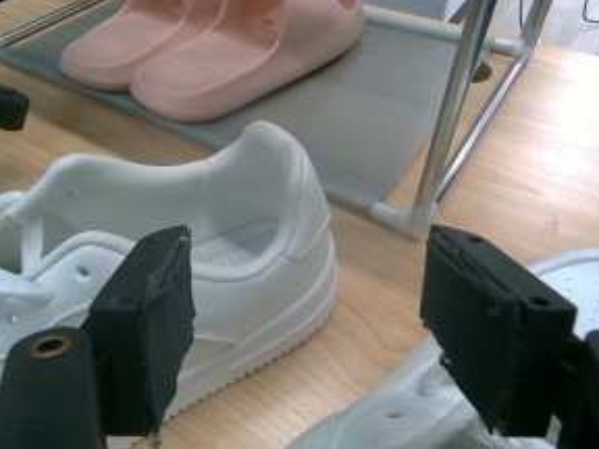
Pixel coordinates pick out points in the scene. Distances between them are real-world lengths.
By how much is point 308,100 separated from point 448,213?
15.7cm

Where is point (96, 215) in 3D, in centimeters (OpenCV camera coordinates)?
(-9.3, -0.4, 20.0)

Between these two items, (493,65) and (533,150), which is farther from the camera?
(493,65)

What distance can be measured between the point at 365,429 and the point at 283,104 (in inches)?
12.25

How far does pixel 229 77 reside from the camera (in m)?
0.358

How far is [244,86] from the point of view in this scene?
1.195 feet

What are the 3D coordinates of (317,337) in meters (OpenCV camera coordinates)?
(0.009, 0.061, 0.242)

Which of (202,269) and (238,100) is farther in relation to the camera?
(238,100)

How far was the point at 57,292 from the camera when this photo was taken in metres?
0.152

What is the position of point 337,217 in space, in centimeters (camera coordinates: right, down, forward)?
(2.5, -0.5, 30.0)

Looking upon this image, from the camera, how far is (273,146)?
0.657 ft

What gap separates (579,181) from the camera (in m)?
0.323

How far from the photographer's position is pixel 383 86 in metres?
0.399

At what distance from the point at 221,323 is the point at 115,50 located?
0.314m

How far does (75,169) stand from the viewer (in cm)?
18.0

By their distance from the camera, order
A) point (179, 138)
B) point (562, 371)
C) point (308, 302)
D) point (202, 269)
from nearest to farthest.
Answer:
point (562, 371) → point (202, 269) → point (308, 302) → point (179, 138)

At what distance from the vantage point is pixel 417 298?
0.259m

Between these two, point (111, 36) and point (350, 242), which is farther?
point (111, 36)

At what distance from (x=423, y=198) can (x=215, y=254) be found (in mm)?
123

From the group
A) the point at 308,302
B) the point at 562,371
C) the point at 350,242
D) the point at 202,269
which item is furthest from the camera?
the point at 350,242

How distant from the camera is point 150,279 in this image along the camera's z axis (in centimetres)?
7.6

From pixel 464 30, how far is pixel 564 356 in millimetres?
162

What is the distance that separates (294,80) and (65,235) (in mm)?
263
